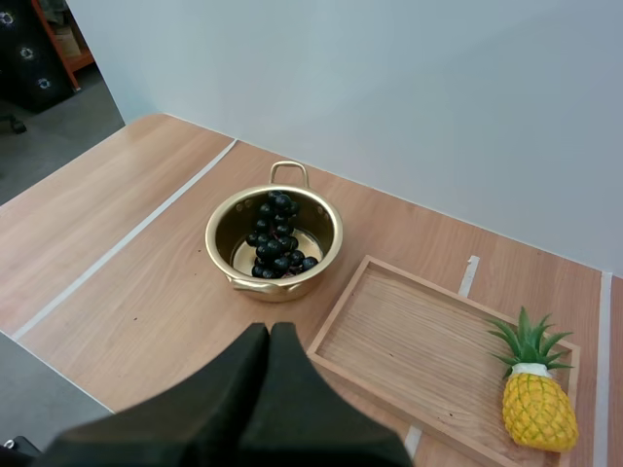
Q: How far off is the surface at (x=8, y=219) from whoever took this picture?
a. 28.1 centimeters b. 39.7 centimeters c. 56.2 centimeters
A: c.
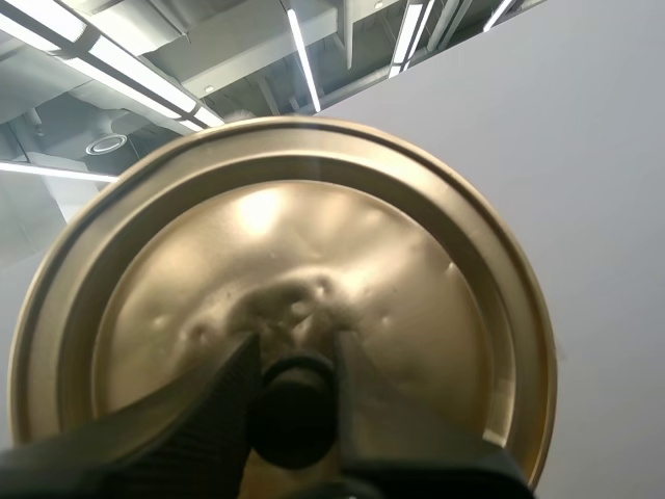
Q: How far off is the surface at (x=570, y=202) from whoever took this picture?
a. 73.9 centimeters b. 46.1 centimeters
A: b.
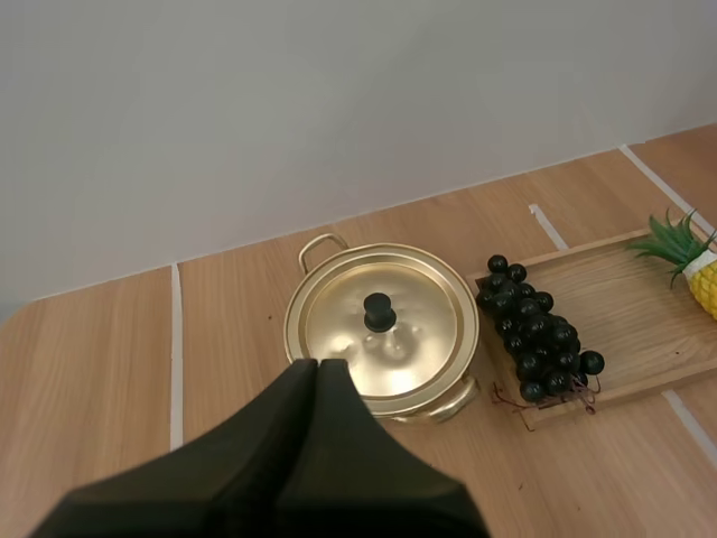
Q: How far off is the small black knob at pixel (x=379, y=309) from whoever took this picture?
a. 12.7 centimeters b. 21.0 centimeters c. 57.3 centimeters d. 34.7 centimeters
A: d.
